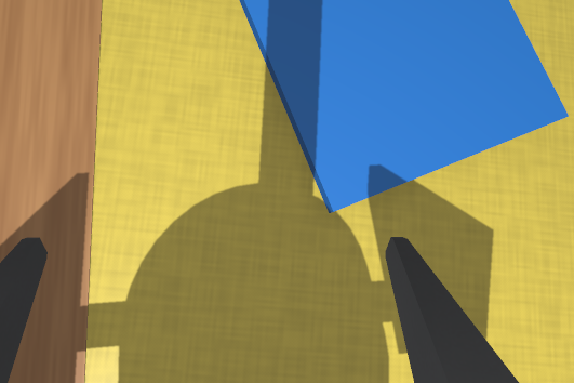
| the tile distance along gripper axis | 0.079 m |
| L/R of the tile w.r.t. gripper | right |
| the point at <242, 145> depth (from camera) | 0.154 m |
| remaining stroke from fingertips to the point at <59, 126> | 0.049 m |
| left/right shift for the point at <59, 126> | left: 0.055 m |
| side offset from the jaws to the point at <242, 145> | right: 0.007 m |
